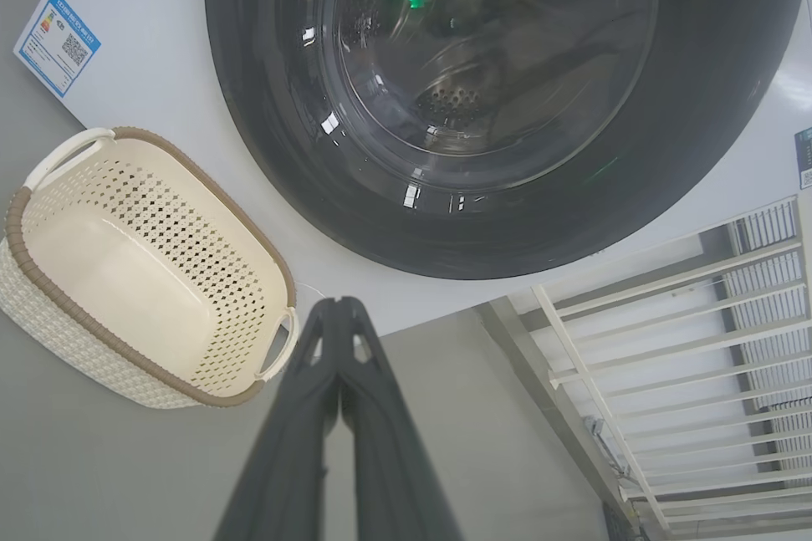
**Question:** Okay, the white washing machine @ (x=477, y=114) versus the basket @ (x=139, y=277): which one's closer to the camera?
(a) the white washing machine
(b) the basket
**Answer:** a

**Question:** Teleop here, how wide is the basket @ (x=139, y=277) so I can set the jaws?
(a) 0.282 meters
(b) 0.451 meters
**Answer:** a

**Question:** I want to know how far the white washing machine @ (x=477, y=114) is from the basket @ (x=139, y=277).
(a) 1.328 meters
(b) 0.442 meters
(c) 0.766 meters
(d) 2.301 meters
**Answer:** b

